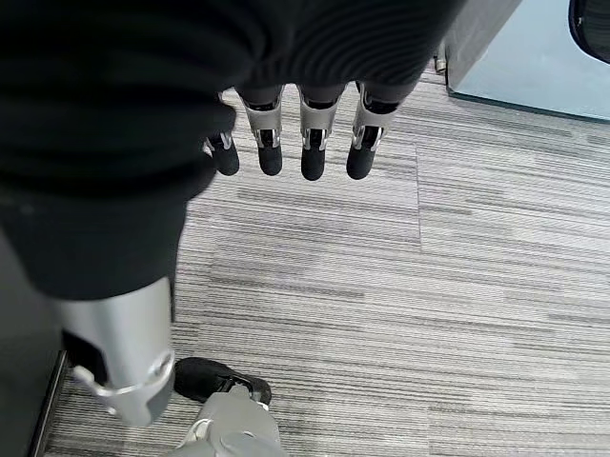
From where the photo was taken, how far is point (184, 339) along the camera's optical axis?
57.4 cm

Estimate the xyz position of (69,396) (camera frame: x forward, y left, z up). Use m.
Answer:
(0.519, 0.380, -0.264)

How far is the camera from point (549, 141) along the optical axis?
80.4cm

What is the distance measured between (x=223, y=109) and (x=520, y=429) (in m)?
0.76

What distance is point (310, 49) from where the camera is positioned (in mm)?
71

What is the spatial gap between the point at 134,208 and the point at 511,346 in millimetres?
756

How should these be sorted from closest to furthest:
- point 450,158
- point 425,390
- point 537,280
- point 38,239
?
point 38,239 < point 425,390 < point 537,280 < point 450,158

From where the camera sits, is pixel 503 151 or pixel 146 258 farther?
pixel 503 151

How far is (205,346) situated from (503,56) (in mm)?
934

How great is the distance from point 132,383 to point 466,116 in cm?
96.3

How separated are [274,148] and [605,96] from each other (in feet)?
3.52

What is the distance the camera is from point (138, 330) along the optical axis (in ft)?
0.24

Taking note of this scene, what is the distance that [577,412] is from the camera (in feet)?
1.89

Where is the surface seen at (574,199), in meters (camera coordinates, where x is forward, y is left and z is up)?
(0.747, -0.705, 0.108)

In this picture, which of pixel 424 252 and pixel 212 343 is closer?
pixel 212 343

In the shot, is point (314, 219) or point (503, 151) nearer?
point (314, 219)

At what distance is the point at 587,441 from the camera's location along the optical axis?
0.56m

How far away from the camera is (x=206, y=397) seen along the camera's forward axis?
0.50 metres

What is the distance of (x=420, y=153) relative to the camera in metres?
0.76

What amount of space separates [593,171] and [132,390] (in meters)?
1.12

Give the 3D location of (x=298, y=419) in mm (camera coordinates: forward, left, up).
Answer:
(549, -16, -320)

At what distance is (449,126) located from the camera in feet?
2.60

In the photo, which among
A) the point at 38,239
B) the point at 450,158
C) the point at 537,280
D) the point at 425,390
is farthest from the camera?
the point at 450,158
